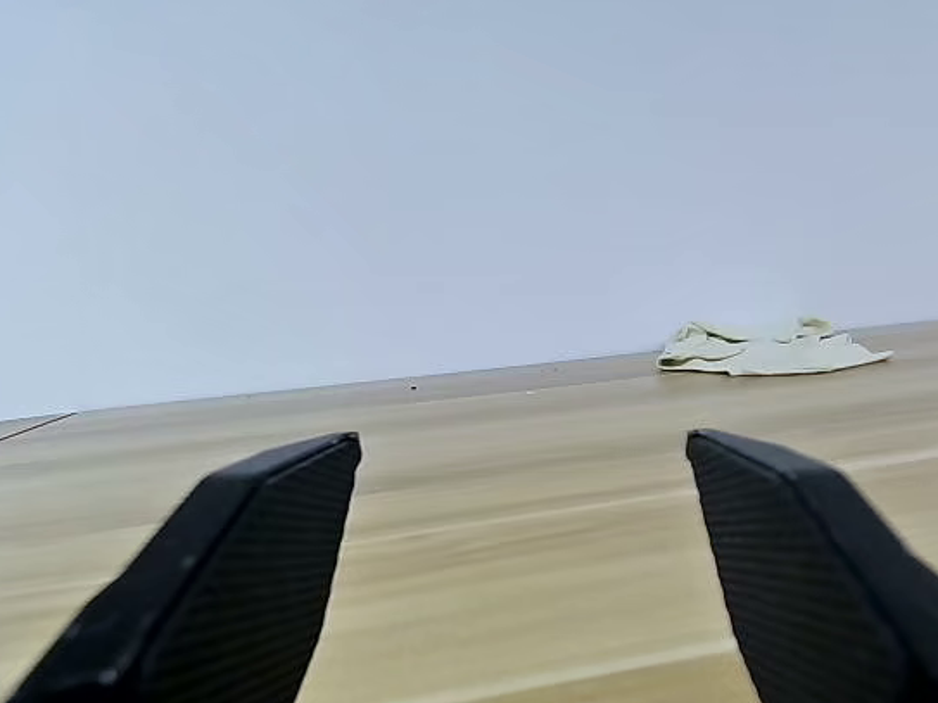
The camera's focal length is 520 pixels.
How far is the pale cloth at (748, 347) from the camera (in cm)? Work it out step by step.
Actual span: about 21.6 cm
Edges: (658, 352), (860, 343)
Span in pixels = sqrt((860 - 658)^2 + (352 - 343)^2) = 202 px
Distance = focal length * actual span / span in pixels = 520 * 21.6 / 202 = 55.6 cm
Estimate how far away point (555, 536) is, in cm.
23.9
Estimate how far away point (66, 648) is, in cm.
4.8
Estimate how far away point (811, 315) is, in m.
0.606
